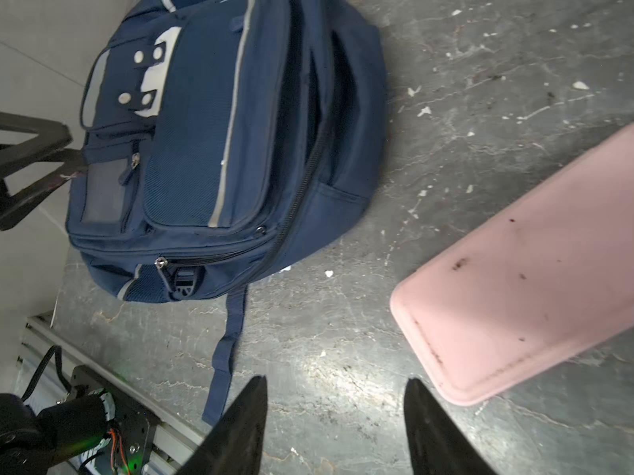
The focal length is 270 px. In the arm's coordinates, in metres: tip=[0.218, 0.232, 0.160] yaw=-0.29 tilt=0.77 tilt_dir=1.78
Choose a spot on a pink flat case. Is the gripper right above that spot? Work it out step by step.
Pink flat case: pixel (569, 263)
Where the gripper would land: (401, 336)
Offset right in the picture ~ 0.107 m
Offset up in the picture ~ 0.047 m
Picture right, in the arm's axes = (cos(yaw), sin(yaw)) = (cos(-0.29), sin(-0.29)) = (0.958, -0.286)
Picture up, in the arm's axes = (-sin(yaw), cos(yaw)) = (0.286, 0.958)
Move = offset right * picture right + offset up * picture up = 0.107 * (0.958, -0.286) + 0.047 * (0.286, 0.958) = (0.116, 0.014) m
Target = tip + move = (0.218, 0.232) + (0.116, 0.014) = (0.334, 0.246) m
Length of the move = sqrt(0.116**2 + 0.014**2) = 0.117 m
Lined up (within 0.02 m)? 0.117 >= 0.02, so no
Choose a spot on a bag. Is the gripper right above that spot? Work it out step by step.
Bag: pixel (219, 143)
Where the gripper would land: (401, 336)
Offset right in the picture ~ -0.155 m
Offset up in the picture ~ 0.162 m
Picture right, in the arm's axes = (cos(yaw), sin(yaw)) = (cos(-0.29), sin(-0.29)) = (0.958, -0.286)
Picture up, in the arm's axes = (-sin(yaw), cos(yaw)) = (0.286, 0.958)
Move = offset right * picture right + offset up * picture up = -0.155 * (0.958, -0.286) + 0.162 * (0.286, 0.958) = (-0.102, 0.200) m
Target = tip + move = (0.218, 0.232) + (-0.102, 0.200) = (0.116, 0.432) m
Length of the move = sqrt((-0.102)**2 + 0.200**2) = 0.225 m
Lined up (within 0.02 m)? 0.225 >= 0.02, so no
